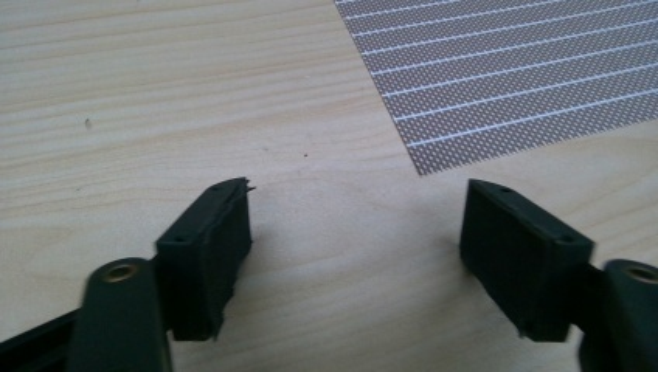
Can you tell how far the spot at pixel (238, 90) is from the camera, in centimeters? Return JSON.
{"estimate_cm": 13.7}
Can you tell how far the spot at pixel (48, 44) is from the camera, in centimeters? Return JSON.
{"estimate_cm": 15.0}
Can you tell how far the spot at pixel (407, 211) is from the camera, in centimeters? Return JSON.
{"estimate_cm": 11.1}
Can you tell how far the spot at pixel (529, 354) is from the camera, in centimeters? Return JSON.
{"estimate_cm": 9.0}
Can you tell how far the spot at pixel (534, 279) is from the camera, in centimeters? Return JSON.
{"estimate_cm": 6.6}
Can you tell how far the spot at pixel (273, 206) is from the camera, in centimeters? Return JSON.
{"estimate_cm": 11.2}
